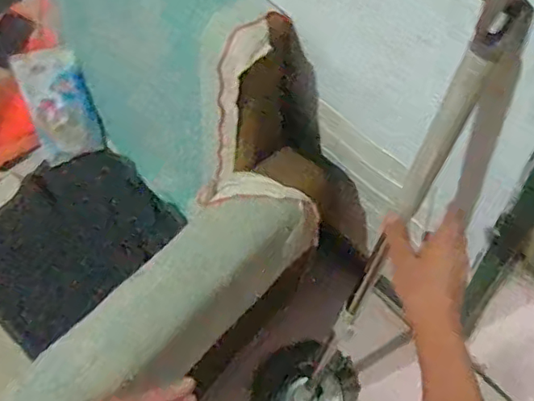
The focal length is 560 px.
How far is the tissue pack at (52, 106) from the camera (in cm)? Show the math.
Endpoints: (39, 50), (78, 156)
True size: about 21.7 cm
Size in pixels = sqrt((78 - 39)^2 + (156 - 50)^2) = 113 px
Depth = focal length * true size / size in pixels = 560 * 21.7 / 113 = 107.5 cm
